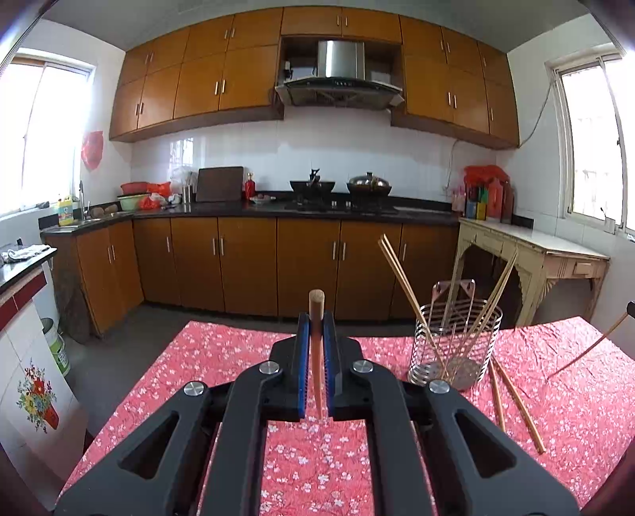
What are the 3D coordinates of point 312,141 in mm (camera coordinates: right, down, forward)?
(-33, -931, 1805)

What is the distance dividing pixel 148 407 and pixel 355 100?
1975mm

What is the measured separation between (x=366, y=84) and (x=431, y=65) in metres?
0.610

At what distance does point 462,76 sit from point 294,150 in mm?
1531

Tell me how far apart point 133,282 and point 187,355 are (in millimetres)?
1613

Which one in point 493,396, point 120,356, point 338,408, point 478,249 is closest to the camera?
point 338,408

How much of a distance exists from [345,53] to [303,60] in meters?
0.466

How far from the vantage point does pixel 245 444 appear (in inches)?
1.77

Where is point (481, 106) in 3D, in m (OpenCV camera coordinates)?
(1.286, -1.188, 1.313)

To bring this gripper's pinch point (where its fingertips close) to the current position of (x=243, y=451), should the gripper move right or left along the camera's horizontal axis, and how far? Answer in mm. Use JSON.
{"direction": "left", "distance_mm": 17}

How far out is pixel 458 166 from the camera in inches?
71.27

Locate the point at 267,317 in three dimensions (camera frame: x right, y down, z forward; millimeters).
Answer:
(-350, 419, 1667)

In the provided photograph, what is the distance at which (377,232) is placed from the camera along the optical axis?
1427 mm

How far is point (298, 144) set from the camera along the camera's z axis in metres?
1.816

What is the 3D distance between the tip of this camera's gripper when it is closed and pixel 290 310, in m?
1.512

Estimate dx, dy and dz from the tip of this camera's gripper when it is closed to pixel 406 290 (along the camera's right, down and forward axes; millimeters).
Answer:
(124, 10, 190)

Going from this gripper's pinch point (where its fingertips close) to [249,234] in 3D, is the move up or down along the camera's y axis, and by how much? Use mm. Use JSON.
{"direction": "up", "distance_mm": 176}

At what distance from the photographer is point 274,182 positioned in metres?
1.901

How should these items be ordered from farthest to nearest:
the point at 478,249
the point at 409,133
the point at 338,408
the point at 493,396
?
the point at 409,133 > the point at 478,249 > the point at 493,396 > the point at 338,408

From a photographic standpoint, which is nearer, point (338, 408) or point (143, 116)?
point (338, 408)

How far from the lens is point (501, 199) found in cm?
149.7

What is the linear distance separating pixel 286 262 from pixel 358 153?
41.68 inches

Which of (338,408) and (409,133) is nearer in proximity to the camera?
(338,408)

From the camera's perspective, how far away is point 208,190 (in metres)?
1.842

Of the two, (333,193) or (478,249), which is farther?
(333,193)

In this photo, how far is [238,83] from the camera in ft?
4.386

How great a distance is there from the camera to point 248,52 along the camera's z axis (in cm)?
125.9
